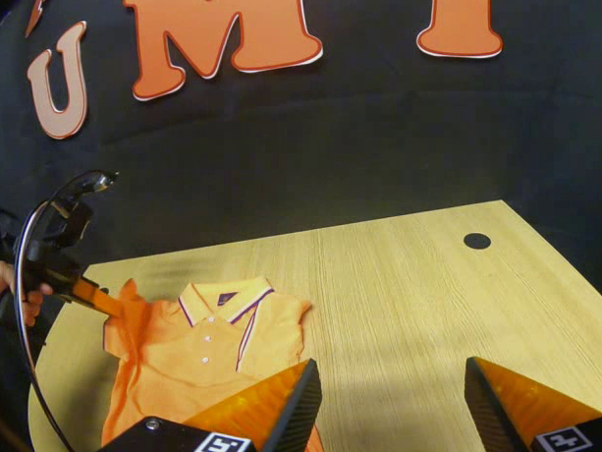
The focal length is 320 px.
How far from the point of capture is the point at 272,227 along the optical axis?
676 mm

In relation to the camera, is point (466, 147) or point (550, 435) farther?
point (466, 147)

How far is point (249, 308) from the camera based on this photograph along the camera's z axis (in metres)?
0.47

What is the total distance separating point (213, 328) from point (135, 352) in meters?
0.15

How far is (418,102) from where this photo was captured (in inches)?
19.24

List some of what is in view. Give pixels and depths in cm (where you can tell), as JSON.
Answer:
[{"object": "cable", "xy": [33, 380]}, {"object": "shirt", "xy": [204, 347], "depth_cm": 40.7}]

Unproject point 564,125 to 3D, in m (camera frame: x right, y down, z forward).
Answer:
(0.527, -0.252, 0.453)

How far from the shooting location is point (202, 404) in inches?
12.40

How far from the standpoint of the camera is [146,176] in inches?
23.78

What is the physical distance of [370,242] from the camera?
58.4cm

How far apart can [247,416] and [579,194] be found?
794mm

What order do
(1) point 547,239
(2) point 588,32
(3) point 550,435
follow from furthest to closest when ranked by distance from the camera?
(1) point 547,239
(2) point 588,32
(3) point 550,435

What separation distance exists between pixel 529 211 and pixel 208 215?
733 millimetres

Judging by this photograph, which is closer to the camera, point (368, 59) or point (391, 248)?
point (368, 59)

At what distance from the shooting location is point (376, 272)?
0.50 meters

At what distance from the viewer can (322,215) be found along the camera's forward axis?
65.4cm

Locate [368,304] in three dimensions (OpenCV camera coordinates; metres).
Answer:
(0.094, 0.128, 0.434)

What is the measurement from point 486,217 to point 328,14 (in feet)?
1.76
